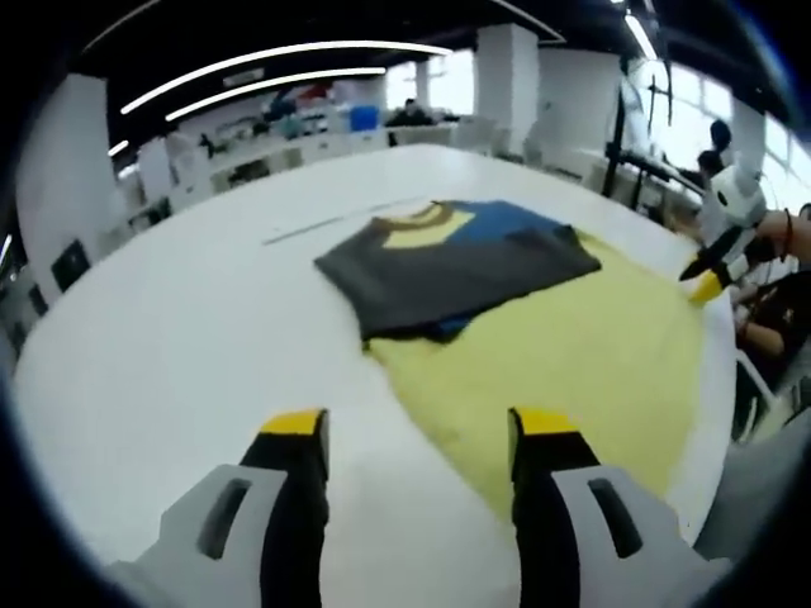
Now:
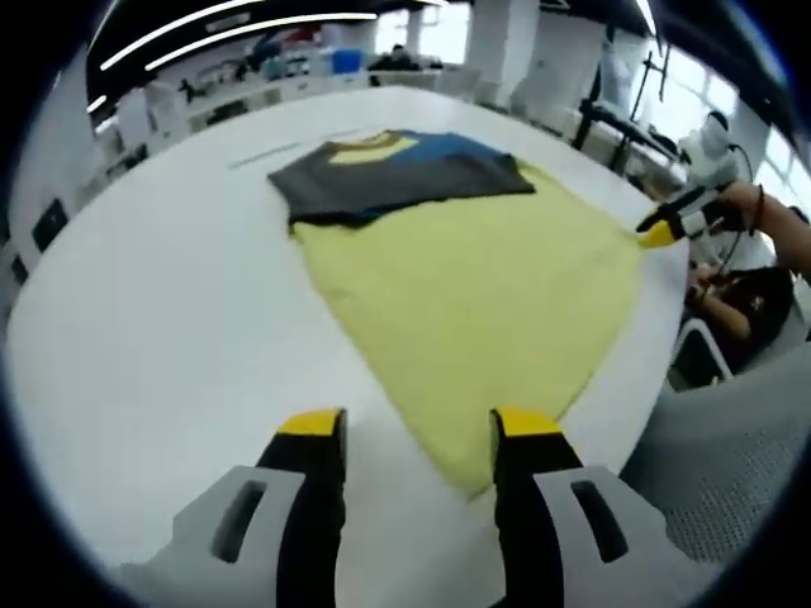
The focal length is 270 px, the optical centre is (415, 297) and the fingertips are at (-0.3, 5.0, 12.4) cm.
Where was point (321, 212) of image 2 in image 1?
[400, 324]
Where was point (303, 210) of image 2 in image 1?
[378, 323]
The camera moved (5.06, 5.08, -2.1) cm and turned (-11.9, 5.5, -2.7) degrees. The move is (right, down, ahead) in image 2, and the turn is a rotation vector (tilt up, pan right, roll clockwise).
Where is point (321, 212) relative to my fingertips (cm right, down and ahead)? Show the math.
In image 1: (400, 324)
Lens distortion: too large to triangulate
Depth by eye ≈ 22.9 cm
Right of the camera ≈ -8.6 cm
Down from the camera ≈ -7.8 cm
Offset = (right, down, depth) - fingertips = (-8.6, -7.8, 22.9) - (-0.3, 5.0, 12.4) = (-8.3, -12.8, 10.5) cm
Between the fingers? no
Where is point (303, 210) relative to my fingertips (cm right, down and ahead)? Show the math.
In image 1: (378, 323)
Lens distortion: too large to triangulate
Depth by eye ≈ 23.0 cm
Right of the camera ≈ -10.5 cm
Down from the camera ≈ -8.2 cm
Offset = (right, down, depth) - fingertips = (-10.5, -8.2, 23.0) - (-0.3, 5.0, 12.4) = (-10.2, -13.2, 10.6) cm
Between the fingers? no
